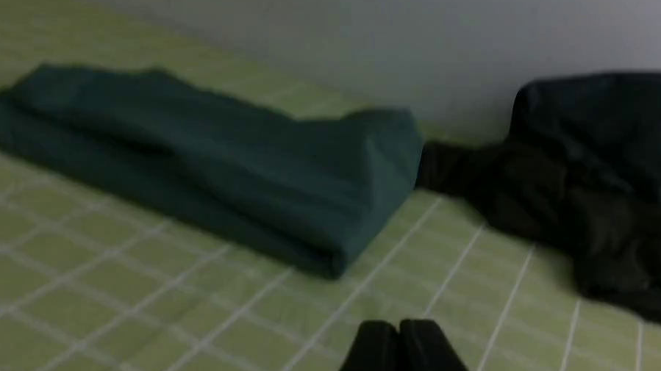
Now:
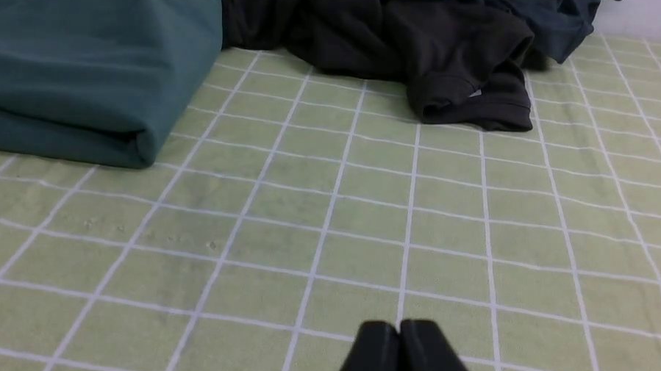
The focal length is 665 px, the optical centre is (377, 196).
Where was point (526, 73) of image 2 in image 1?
out of view
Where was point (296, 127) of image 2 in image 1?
[464, 273]
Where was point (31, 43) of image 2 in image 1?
[266, 155]
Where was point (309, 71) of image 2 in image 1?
[482, 223]
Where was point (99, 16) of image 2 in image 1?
[323, 144]
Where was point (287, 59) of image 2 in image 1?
[464, 209]
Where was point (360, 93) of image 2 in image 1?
[527, 255]
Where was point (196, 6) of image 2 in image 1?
[401, 151]
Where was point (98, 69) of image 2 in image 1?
[316, 188]
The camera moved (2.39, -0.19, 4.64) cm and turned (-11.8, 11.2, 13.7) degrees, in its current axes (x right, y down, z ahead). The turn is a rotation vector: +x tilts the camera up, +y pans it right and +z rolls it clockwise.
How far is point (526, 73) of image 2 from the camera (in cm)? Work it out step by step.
Same point in image 1: out of view, so can't triangulate
Depth ~ 62.2 cm
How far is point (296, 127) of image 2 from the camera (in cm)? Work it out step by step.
Same point in image 1: (464, 273)
Lens distortion: small
Without the rotation = (464, 273) rotated by (11.8, -11.2, -13.7) degrees = (333, 129)
Disparity in x = 333 - 296 = 37 px
Pixels from centre = 333 - 377 = -44 px
Depth = (focal length * move right - pixels from centre * move ahead) / disparity = (665 * 2.39 - (-44) * 4.64) / 37 = (1589.35 - (-204.16)) / 37 = 1793.51 / 37 = 48.5 cm
